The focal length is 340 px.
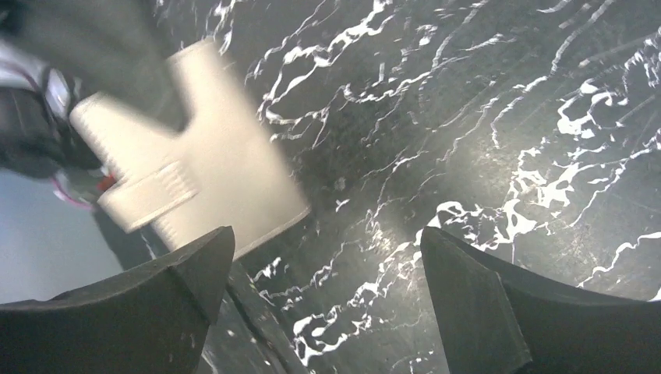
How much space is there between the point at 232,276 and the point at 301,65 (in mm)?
235

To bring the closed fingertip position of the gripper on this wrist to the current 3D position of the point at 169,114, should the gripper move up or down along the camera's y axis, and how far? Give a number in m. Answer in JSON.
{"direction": "up", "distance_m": 0.055}

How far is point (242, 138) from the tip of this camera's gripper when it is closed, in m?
0.069

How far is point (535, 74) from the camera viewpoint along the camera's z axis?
0.869 feet

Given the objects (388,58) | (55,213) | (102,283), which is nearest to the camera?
(102,283)

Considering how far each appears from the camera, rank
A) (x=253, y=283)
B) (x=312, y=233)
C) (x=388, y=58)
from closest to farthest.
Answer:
(x=388, y=58) → (x=312, y=233) → (x=253, y=283)

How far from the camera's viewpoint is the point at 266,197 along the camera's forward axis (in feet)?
0.615

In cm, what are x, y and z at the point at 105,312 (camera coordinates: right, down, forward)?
(-4.3, 2.4, 6.4)

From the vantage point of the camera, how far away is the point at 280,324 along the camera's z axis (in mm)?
344

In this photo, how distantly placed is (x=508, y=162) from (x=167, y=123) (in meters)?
0.247

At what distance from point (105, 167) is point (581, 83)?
509 millimetres

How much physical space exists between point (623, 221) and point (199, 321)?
289mm

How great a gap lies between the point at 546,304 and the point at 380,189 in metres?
0.246

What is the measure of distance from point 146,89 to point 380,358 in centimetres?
28.3

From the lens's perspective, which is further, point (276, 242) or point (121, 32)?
point (276, 242)

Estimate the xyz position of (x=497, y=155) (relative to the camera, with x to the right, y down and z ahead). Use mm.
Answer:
(136, -29, 274)

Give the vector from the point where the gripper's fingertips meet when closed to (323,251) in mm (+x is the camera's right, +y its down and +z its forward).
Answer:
(-5, 40, 179)

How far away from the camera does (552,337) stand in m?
0.061

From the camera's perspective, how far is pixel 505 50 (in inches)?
10.73

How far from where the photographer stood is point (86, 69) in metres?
0.144

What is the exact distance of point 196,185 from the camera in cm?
17.3

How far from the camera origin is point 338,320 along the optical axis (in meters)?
0.321

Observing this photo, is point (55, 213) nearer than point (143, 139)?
No

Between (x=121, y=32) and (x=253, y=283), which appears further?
(x=253, y=283)

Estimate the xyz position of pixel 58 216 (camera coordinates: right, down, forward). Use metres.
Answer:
(-0.391, 0.038, 0.479)

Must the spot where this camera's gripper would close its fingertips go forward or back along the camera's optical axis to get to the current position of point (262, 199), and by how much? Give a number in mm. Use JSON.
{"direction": "forward", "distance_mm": 38}

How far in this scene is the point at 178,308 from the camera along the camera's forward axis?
9.5 centimetres
